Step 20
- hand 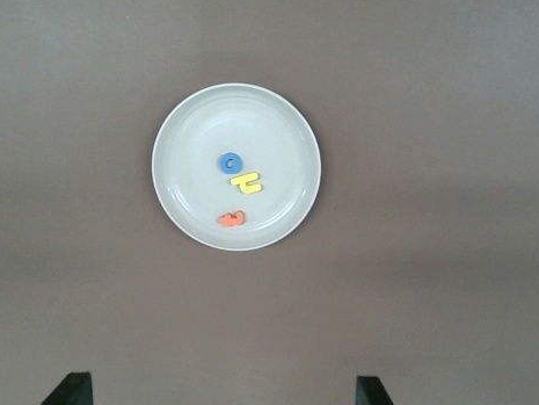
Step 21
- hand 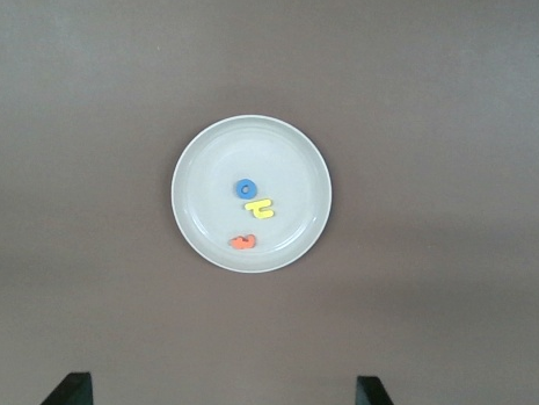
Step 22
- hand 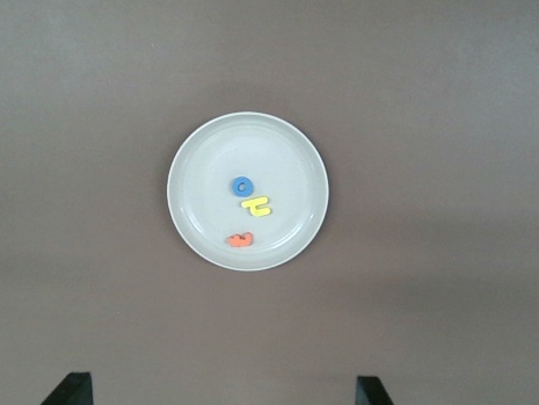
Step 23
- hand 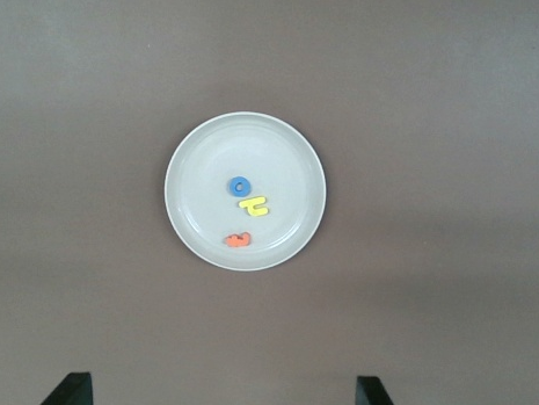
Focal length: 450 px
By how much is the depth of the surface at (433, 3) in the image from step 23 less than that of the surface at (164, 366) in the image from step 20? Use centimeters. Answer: 8.4
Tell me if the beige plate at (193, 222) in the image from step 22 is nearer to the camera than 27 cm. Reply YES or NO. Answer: NO
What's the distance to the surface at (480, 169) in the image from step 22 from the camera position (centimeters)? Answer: 57.6
